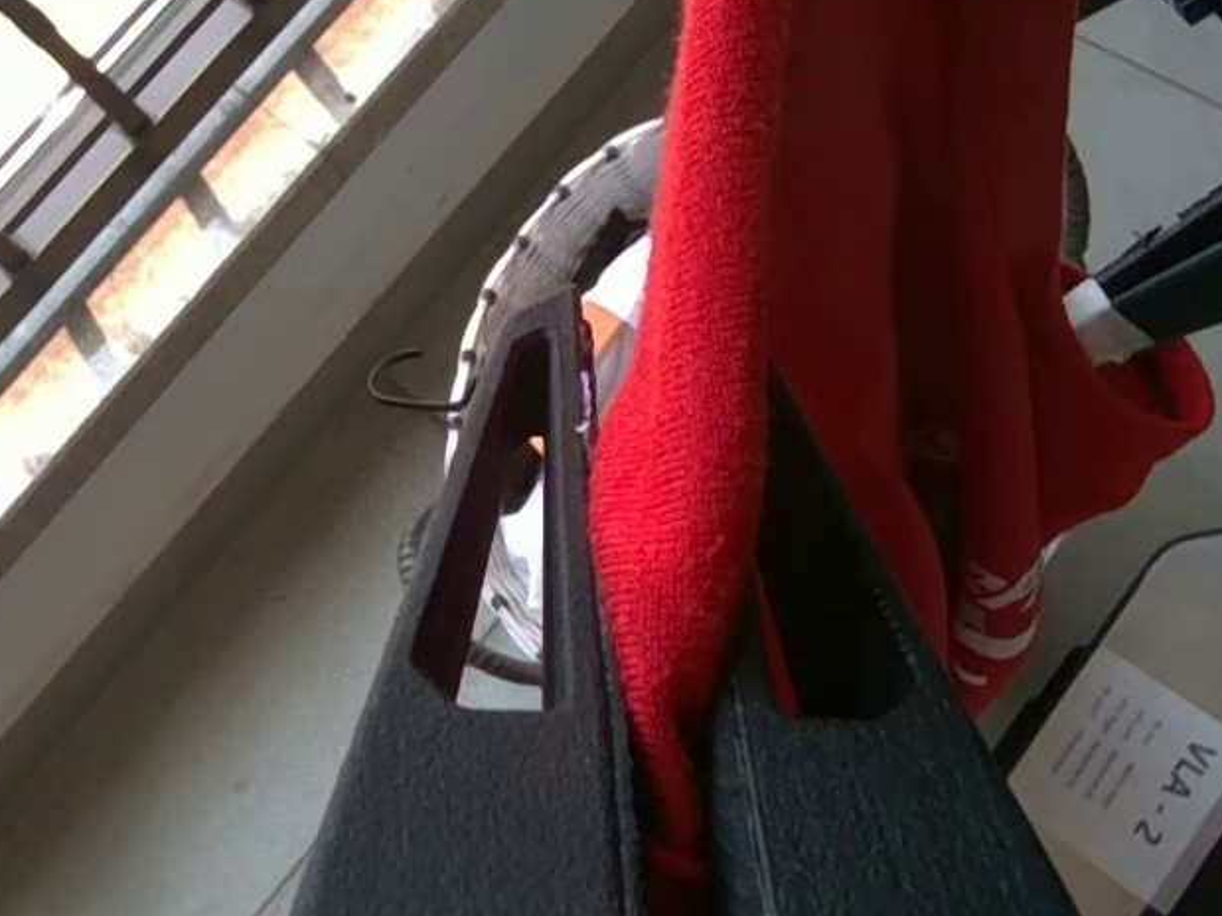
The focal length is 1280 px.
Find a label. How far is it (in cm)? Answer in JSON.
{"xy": [1134, 774], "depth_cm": 68.0}
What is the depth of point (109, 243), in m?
0.94
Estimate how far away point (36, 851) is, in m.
1.11
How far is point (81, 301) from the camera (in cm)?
94.0
